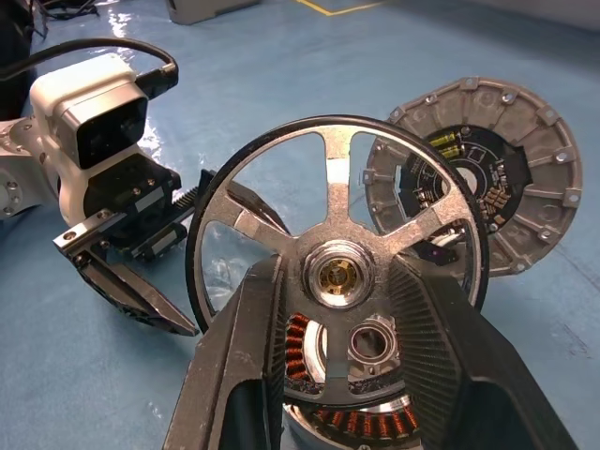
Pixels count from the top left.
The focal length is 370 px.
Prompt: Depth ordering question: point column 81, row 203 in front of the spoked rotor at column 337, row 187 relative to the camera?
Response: No

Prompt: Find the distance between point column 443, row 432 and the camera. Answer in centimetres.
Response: Point column 443, row 432 sits 6.4 cm from the camera.

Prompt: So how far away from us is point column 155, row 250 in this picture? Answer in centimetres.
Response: Along the camera's viewing axis, point column 155, row 250 is 23.4 cm out.

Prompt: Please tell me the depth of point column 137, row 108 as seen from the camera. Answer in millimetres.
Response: Relative to the camera, point column 137, row 108 sits at a depth of 182 mm.

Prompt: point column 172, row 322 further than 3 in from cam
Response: Yes

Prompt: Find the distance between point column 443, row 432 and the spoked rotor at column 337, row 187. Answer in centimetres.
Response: Taking depth into account, point column 443, row 432 and the spoked rotor at column 337, row 187 are 5.9 cm apart.

